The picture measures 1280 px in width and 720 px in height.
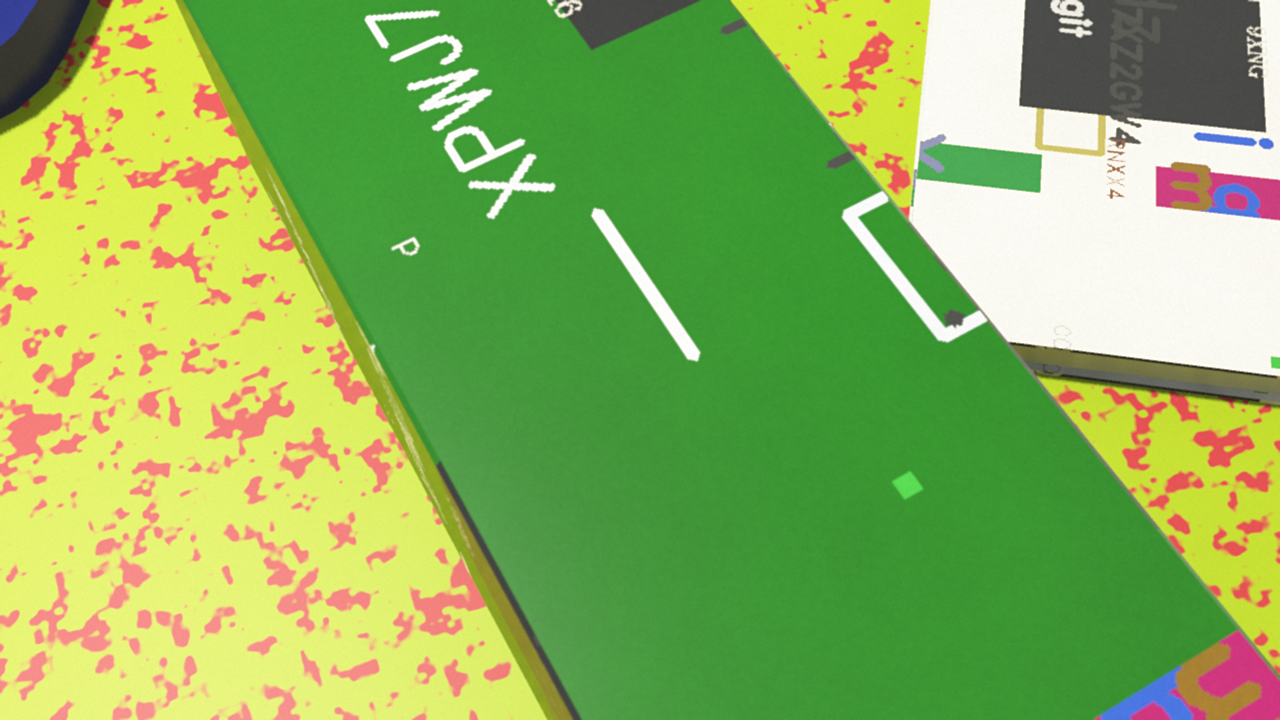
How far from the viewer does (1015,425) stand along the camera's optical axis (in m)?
0.167

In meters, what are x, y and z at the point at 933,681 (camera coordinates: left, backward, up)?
(-0.032, -0.152, -0.035)

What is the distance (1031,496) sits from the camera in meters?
0.162

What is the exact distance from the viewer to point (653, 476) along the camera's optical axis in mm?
166

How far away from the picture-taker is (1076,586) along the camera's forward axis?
15.7 centimetres

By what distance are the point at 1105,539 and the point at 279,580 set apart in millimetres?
135

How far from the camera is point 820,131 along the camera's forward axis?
18.9cm

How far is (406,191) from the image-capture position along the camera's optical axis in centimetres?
18.7

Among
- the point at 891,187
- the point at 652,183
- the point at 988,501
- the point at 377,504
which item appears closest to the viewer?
the point at 988,501

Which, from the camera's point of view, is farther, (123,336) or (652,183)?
(123,336)

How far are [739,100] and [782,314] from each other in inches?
1.36

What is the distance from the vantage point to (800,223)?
182mm

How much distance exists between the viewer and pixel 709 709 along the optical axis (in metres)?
0.152

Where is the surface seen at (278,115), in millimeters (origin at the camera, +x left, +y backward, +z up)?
(50, -195, 34)

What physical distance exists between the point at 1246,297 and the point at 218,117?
196mm

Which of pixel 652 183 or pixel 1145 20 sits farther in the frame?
pixel 1145 20

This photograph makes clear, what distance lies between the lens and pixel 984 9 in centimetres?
27.4

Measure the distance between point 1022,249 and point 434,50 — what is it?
11.0 cm

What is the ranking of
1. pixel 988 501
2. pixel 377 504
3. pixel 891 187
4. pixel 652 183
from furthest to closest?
pixel 891 187 → pixel 377 504 → pixel 652 183 → pixel 988 501

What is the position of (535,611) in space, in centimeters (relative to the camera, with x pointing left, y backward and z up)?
(1.2, -15.8, -2.8)

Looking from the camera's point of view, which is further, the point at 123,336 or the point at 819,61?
the point at 819,61

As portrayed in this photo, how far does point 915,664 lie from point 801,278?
0.167ft

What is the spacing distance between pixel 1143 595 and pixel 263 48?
13.8 cm
